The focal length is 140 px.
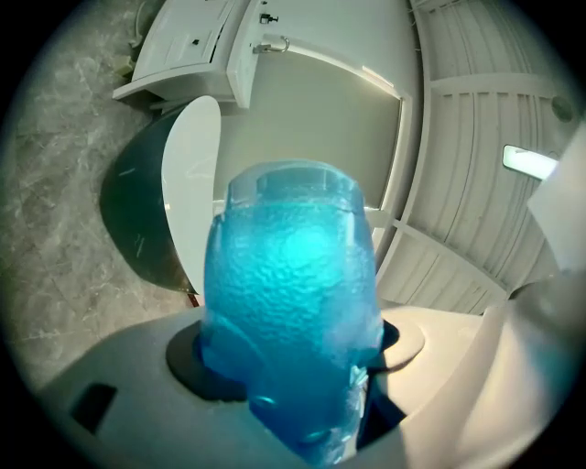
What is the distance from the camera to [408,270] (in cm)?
156.0

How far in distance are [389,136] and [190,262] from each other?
7.265 ft

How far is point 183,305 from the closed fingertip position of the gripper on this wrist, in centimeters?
204.5

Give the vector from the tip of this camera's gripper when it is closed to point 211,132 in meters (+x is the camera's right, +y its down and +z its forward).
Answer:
(-0.516, -0.653, 0.513)

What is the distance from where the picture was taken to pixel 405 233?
157.5 cm

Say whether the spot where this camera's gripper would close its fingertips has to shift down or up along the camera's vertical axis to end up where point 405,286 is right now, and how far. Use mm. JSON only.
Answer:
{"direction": "down", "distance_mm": 672}

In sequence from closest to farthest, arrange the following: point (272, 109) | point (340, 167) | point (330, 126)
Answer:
point (272, 109) → point (330, 126) → point (340, 167)

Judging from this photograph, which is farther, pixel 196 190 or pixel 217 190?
pixel 217 190

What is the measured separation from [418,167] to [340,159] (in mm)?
968

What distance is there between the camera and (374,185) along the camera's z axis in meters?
1.514

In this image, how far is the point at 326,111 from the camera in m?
1.020

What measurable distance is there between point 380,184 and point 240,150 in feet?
5.251

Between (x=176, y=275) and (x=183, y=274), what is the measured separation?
53 mm

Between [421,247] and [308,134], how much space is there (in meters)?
1.863

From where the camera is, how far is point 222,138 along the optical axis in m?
0.918

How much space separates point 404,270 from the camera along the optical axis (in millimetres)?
1626

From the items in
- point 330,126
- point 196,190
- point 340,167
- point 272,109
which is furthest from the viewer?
point 340,167

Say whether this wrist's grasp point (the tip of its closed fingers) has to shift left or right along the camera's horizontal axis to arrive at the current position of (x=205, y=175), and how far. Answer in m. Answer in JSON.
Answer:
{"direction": "left", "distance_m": 0.602}

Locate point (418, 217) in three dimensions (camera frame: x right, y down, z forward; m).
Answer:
(1.514, -0.213, 1.417)

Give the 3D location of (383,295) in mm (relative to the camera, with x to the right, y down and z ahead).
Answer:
(1351, 978, 1912)

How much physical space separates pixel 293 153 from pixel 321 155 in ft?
0.941

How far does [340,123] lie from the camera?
1.112 meters

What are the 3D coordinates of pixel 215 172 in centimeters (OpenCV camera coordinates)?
(-72.4, -54.0, 104.4)

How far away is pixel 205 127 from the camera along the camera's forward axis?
1.718 ft

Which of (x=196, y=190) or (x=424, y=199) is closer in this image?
(x=196, y=190)

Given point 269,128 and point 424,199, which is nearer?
point 269,128

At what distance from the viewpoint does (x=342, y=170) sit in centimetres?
136.8
